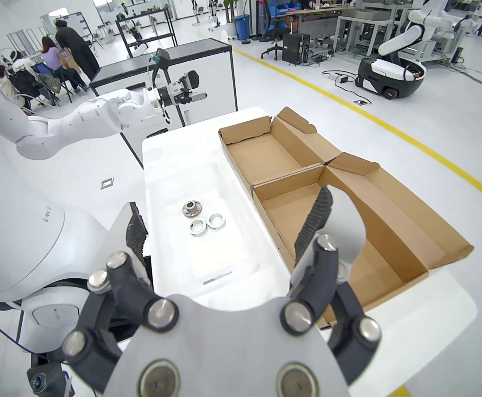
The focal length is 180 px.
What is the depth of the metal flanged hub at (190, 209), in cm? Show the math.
Actual size ≈ 5.4 cm
Opposite edges: (183, 213), (200, 204)
Size in the image = √((200 - 183)² + (213 - 204)²) = 19 px
Distance = focal length × actual size / size in the image = 180 × 5.4 / 19 = 51.2 cm
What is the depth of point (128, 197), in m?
1.514
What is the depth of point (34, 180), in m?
1.923
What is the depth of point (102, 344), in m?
0.059
